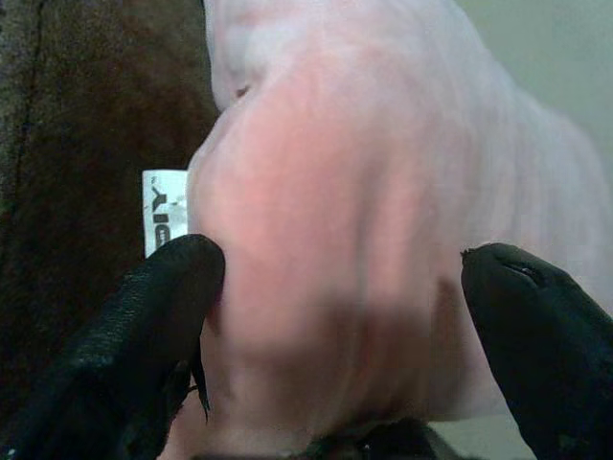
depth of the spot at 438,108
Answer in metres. Approximately 0.137m.
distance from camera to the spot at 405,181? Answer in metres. Approximately 0.123m.
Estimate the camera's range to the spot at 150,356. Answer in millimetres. Approximately 70mm.
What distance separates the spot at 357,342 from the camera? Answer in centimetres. Approximately 11.8cm.
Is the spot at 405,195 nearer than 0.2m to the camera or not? Yes.
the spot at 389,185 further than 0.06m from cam Yes.
